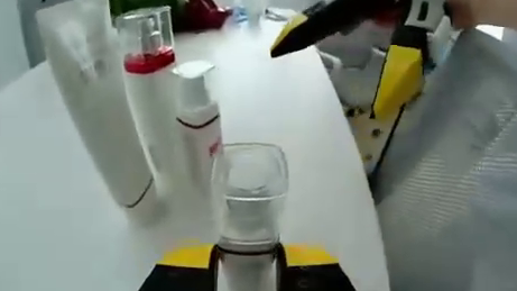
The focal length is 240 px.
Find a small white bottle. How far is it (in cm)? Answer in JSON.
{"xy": [196, 109], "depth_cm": 16.8}
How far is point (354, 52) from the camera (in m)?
1.490
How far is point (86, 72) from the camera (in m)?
0.114
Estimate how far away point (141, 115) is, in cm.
19.2
